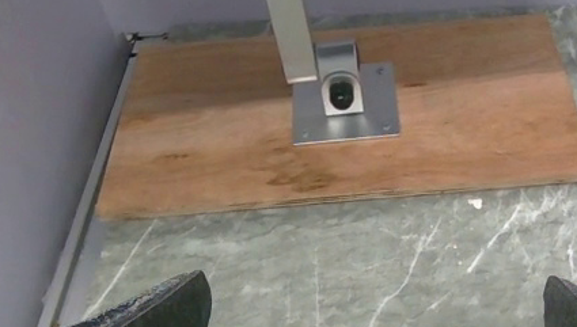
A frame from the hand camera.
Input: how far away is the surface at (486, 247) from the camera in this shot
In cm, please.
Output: Its depth is about 45.8 cm.
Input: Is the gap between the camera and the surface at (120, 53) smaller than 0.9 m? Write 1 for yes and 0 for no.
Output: 1
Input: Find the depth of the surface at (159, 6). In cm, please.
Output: That's 71.5 cm.
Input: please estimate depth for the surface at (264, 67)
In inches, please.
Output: Roughly 24.8 in from the viewpoint.
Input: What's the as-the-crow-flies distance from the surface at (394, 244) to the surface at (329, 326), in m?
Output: 0.088 m
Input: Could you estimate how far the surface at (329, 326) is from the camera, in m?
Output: About 0.443 m from the camera.
